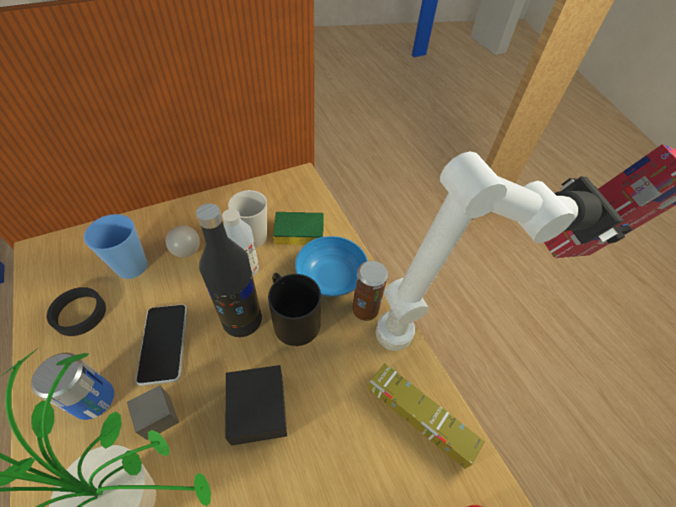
Measured from the camera, the cup @ [251, 207] is eighty-five centimetres away.
In this photo, of the can @ [73, 387] and the mug @ [295, 303], the more distant one is the mug.
The point at [297, 446] is at a depth of sixty-three centimetres.
The camera depth at the point at [30, 344] is seventy-one centimetres.
Seen from the camera, of the phone @ [162, 346] and the point at [332, 264] the further one is the point at [332, 264].
In this photo, of the point at [308, 144] and the point at [406, 325], the more distant one is the point at [308, 144].
